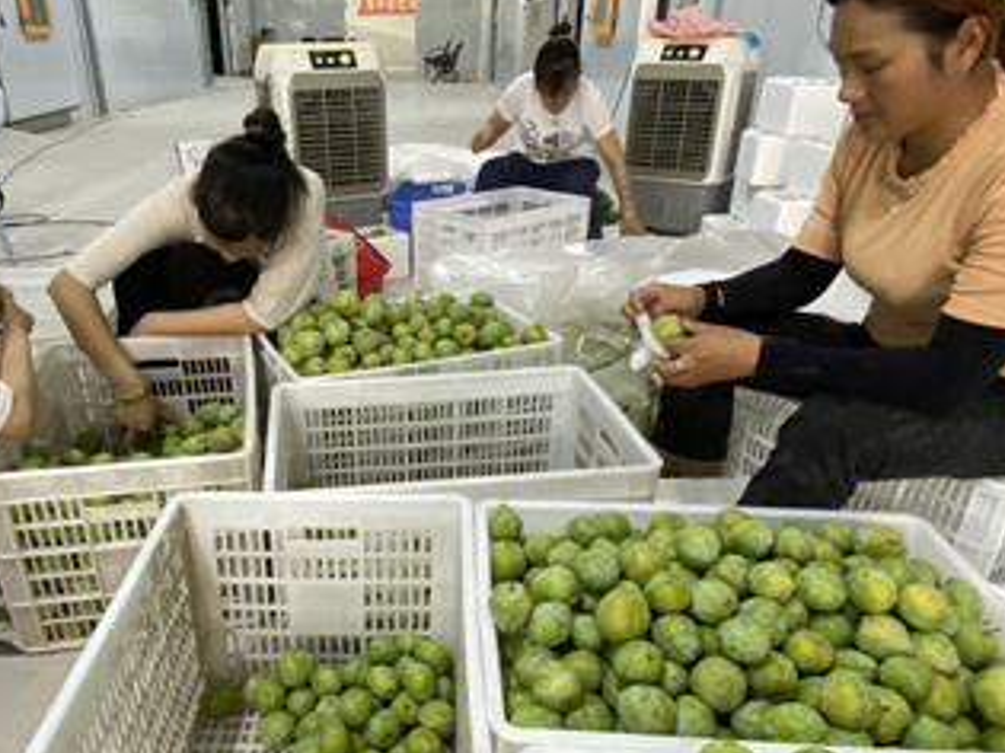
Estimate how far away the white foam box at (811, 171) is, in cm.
412.3
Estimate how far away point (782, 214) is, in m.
4.074
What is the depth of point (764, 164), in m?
4.342
